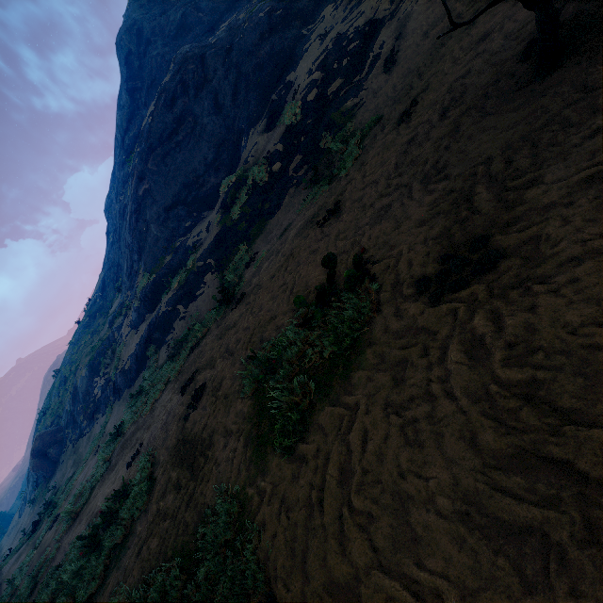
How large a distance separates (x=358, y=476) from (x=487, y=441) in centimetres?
101

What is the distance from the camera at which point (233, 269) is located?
13.0 metres

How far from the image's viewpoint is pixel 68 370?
1268 inches

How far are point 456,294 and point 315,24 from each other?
17.6m

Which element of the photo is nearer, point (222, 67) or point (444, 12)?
point (444, 12)

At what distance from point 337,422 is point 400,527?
41.3 inches

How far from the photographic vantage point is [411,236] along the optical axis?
377 centimetres

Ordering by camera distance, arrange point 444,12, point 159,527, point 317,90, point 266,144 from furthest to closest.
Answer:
point 266,144, point 317,90, point 444,12, point 159,527

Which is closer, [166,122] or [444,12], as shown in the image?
[444,12]

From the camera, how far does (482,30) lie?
5.82 metres

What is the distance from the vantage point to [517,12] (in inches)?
200

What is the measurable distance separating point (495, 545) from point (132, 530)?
20.9ft

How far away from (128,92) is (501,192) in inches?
1584

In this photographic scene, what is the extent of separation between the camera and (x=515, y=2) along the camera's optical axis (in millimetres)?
5324

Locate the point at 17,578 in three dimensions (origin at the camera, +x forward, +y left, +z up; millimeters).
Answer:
(12008, 11314, -11013)

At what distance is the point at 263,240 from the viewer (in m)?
12.2

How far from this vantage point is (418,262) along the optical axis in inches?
130

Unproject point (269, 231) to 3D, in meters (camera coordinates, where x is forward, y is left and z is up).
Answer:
(12.23, 1.28, 2.85)

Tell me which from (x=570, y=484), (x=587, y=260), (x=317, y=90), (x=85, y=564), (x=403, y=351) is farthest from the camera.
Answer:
(x=317, y=90)

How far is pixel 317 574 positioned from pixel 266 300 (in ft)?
18.4

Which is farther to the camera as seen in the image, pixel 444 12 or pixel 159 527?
pixel 444 12

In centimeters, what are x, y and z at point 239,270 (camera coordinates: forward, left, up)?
(1242, 254, 126)

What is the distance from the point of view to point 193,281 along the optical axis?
50.2 ft
